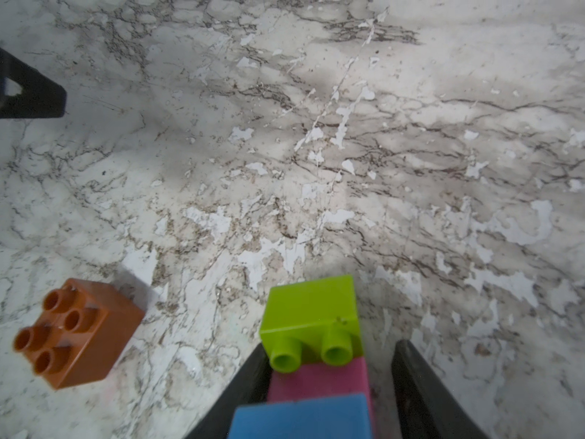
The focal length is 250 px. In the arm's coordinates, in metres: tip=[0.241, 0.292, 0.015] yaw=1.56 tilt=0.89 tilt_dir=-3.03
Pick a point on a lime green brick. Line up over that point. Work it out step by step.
Lime green brick: at (309, 331)
Going straight down, the gripper lands at: (328, 358)
Gap right in the image: about -0.003 m
Gap up in the image: about 0.009 m
Image right, in the arm's axes = (cos(yaw), sin(yaw)) = (cos(1.56), sin(1.56)) = (0.011, 1.000)
Image up, in the arm's axes = (-sin(yaw), cos(yaw)) = (-1.000, 0.011)
Move = gap right * image right + gap up * image up = -0.003 * (0.011, 1.000) + 0.009 * (-1.000, 0.011) = (-0.009, -0.003) m
Goal = tip + move = (0.241, 0.292) + (-0.009, -0.003) = (0.232, 0.289) m
Length of the move = sqrt((-0.009)^2 + (-0.003)^2) = 0.009 m
Already lined up (within 0.02 m)? 0.009 < 0.02, so yes
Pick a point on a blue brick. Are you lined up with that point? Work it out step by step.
Blue brick: at (277, 421)
Going straight down, the gripper lands at: (328, 358)
Gap right in the image: about -0.007 m
Gap up in the image: about -0.010 m
Image right, in the arm's axes = (cos(yaw), sin(yaw)) = (cos(1.56), sin(1.56)) = (0.011, 1.000)
Image up, in the arm's axes = (-sin(yaw), cos(yaw)) = (-1.000, 0.011)
Move = gap right * image right + gap up * image up = -0.007 * (0.011, 1.000) + (-0.010) * (-1.000, 0.011) = (0.010, -0.007) m
Goal = tip + move = (0.241, 0.292) + (0.010, -0.007) = (0.251, 0.285) m
Length of the move = sqrt(0.010^2 + (-0.007)^2) = 0.012 m
Lined up (within 0.02 m)? 0.012 < 0.02, so yes
